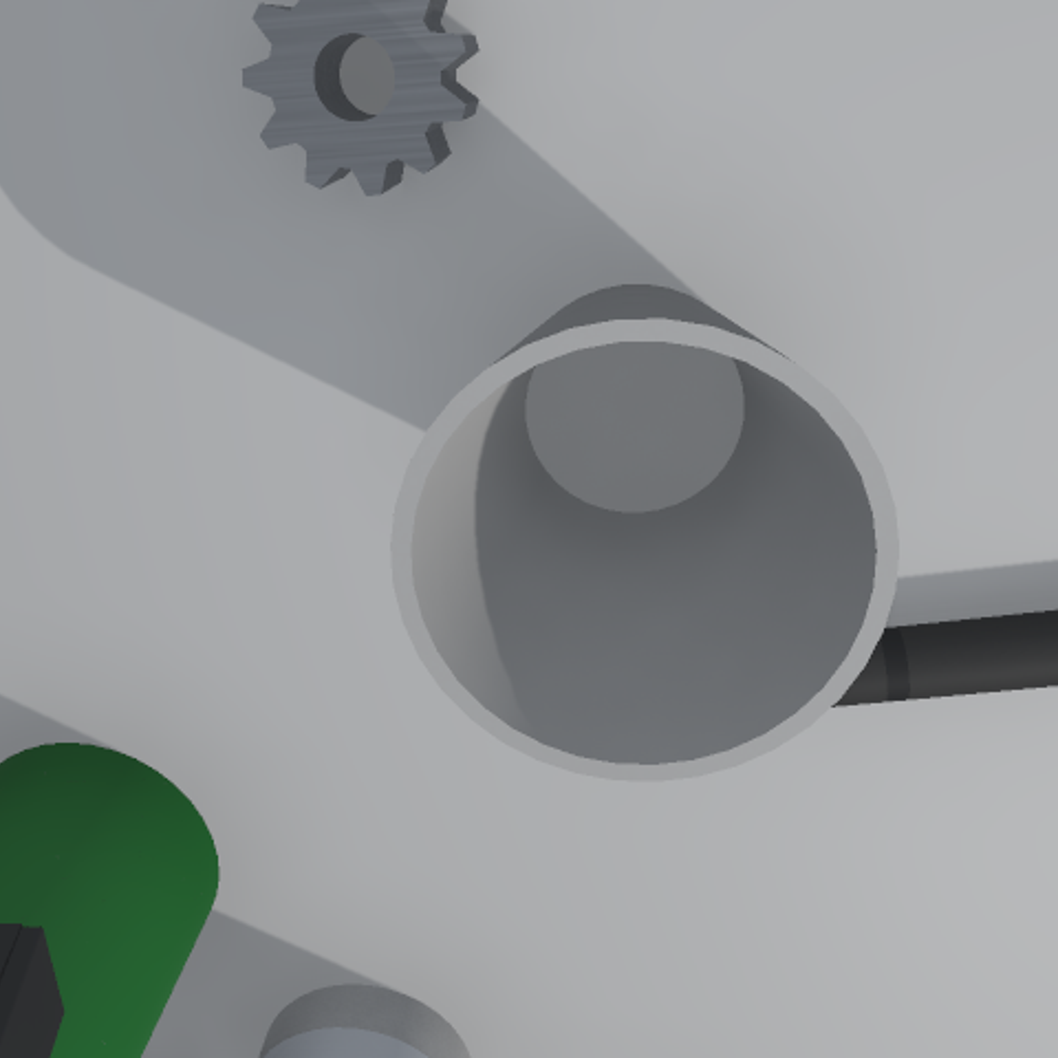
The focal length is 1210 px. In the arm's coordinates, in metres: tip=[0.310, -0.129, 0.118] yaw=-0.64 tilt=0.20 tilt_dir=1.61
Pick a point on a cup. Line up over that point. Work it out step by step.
Cup: at (644, 543)
Spot straight below the gripper: (604, 429)
Gap right in the image ≈ 0.009 m
Gap up in the image ≈ -0.019 m
Image right, in the arm's axes = (cos(yaw), sin(yaw)) = (cos(-0.64), sin(-0.64)) = (0.802, -0.597)
Image up, in the arm's axes = (-sin(yaw), cos(yaw)) = (0.597, 0.802)
Move = gap right × image right + gap up × image up = 0.009 × (0.802, -0.597) + (-0.019) × (0.597, 0.802) = (-0.004, -0.021) m
New position = tip + move = (0.310, -0.129) + (-0.004, -0.021) = (0.306, -0.150) m
Distance to move = √((-0.004)² + (-0.021)²) = 0.021 m
Lined up before moving (within 0.02 m)? 0.021 ≥ 0.02, so no
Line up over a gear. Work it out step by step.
Gear: at (327, 106)
Spot straight below the gripper: (604, 429)
Gap right in the image ≈ -0.051 m
Gap up in the image ≈ 0.062 m
Image right, in the arm's axes = (cos(yaw), sin(yaw)) = (cos(-0.64), sin(-0.64)) = (0.802, -0.597)
Image up, in the arm's axes = (-sin(yaw), cos(yaw)) = (0.597, 0.802)
Move = gap right × image right + gap up × image up = -0.051 × (0.802, -0.597) + 0.062 × (0.597, 0.802) = (-0.004, 0.080) m
New position = tip + move = (0.310, -0.129) + (-0.004, 0.080) = (0.306, -0.049) m
Distance to move = √((-0.004)² + 0.080²) = 0.080 m
Lined up before moving (within 0.02 m)? 0.080 ≥ 0.02, so no
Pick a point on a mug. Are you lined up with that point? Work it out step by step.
Mug: at (27, 862)
Spot straight below the gripper: (604, 429)
Gap right in the image ≈ -0.115 m
Gap up in the image ≈ -0.087 m
Image right, in the arm's axes = (cos(yaw), sin(yaw)) = (cos(-0.64), sin(-0.64)) = (0.802, -0.597)
Image up, in the arm's axes = (-sin(yaw), cos(yaw)) = (0.597, 0.802)
Move = gap right × image right + gap up × image up = -0.115 × (0.802, -0.597) + (-0.087) × (0.597, 0.802) = (-0.144, -0.001) m
New position = tip + move = (0.310, -0.129) + (-0.144, -0.001) = (0.166, -0.130) m
Distance to move = √((-0.144)² + (-0.001)²) = 0.144 m
Lined up (within 0.02 m)? 0.144 ≥ 0.02, so no
